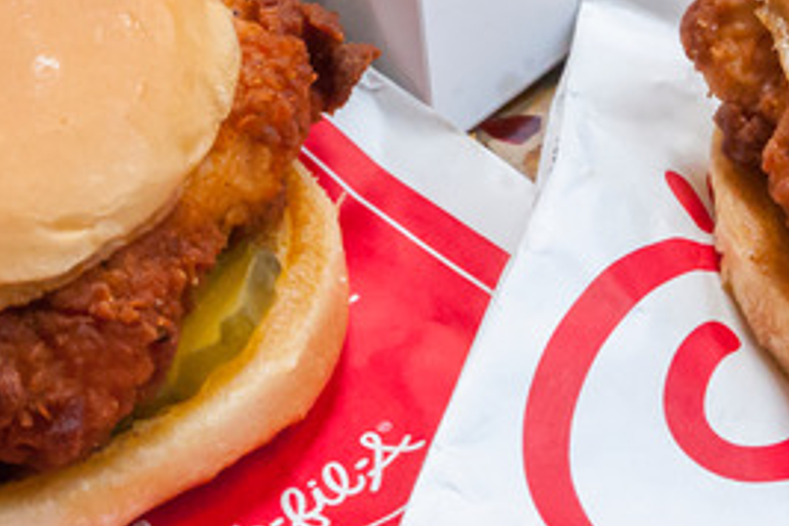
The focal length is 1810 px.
- est. distance the fried chicken fillet @ x=93, y=314 to the pickle slice @ x=220, y=320: 26 mm
- viewer distance to the fried chicken fillet @ x=93, y=314: 251 mm
- the pickle slice @ x=220, y=320 depth from viewpoint: 272 mm
- 3D distance between point x=728, y=447 and point x=143, y=214: 93 mm
- estimated depth of point x=728, y=447: 271 mm
